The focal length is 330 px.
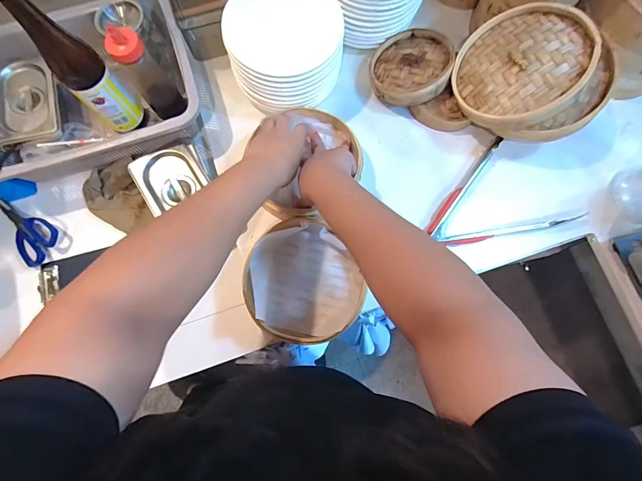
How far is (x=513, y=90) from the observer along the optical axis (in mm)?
530

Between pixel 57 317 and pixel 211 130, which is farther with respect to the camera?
pixel 211 130

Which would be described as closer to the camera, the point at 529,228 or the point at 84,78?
the point at 84,78

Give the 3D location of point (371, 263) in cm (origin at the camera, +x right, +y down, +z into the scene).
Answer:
(5.9, 2.7, 38.9)

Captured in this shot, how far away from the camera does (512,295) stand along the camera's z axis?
1536mm

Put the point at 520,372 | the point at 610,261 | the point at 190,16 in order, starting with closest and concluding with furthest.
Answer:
the point at 520,372
the point at 610,261
the point at 190,16

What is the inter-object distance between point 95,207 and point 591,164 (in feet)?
3.029

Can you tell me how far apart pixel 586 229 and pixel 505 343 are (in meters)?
0.474

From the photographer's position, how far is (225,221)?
1.239 ft

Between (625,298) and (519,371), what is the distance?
504 millimetres

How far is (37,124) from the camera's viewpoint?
1.945 ft

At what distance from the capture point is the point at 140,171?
0.568 meters

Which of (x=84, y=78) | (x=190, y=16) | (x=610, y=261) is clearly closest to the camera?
(x=84, y=78)

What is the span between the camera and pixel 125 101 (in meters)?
0.587

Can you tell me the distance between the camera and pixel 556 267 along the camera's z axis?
1.369m

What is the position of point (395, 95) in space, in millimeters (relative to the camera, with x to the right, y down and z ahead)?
(135, -264, 608)

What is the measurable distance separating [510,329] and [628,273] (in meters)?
0.444

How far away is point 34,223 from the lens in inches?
23.48

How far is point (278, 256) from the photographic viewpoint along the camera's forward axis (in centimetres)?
55.8

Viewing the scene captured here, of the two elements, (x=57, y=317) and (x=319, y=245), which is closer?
(x=57, y=317)

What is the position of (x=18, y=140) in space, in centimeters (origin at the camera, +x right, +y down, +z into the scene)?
(-52.0, -17.2, 57.4)

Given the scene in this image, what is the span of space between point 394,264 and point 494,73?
409mm

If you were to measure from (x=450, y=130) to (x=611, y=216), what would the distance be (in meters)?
0.329
